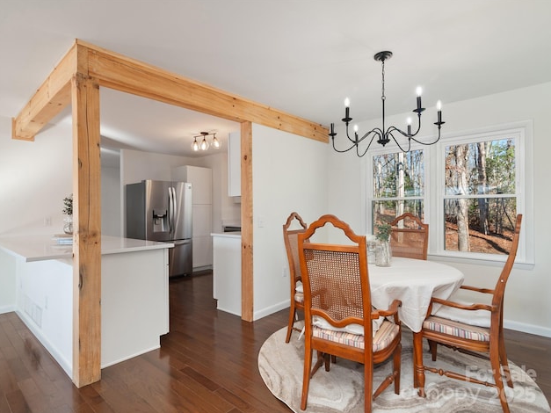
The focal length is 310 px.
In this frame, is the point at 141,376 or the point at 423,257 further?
the point at 423,257

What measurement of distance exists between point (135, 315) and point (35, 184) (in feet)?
8.78

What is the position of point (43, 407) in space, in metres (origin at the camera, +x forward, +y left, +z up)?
(1.94, 1.46, -1.26)

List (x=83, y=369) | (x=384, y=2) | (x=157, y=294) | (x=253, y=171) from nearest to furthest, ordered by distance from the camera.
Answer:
1. (x=384, y=2)
2. (x=83, y=369)
3. (x=157, y=294)
4. (x=253, y=171)

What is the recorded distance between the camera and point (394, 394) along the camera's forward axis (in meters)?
2.02

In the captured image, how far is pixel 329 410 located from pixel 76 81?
272 cm

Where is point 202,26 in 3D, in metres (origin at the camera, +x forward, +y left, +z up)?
(1.99, 0.47, 1.16)

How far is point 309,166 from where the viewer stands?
429 cm

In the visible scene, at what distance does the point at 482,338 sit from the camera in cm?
186

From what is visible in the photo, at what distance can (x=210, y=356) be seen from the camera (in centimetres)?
258

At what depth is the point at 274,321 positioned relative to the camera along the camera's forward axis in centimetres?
342

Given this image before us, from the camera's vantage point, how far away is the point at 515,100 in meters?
3.13

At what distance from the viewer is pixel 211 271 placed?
20.3 feet

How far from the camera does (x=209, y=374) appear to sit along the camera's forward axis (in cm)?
229

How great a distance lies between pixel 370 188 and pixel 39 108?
3.84 m

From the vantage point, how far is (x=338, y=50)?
2298 mm

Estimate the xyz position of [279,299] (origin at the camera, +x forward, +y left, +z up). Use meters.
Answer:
(3.82, -0.04, -1.15)

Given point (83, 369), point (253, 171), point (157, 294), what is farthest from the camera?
point (253, 171)

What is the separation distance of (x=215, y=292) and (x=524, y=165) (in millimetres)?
3667

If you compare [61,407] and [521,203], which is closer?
[61,407]

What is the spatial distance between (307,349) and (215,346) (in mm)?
1197

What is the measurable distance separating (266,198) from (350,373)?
2010 mm

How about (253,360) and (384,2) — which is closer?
(384,2)
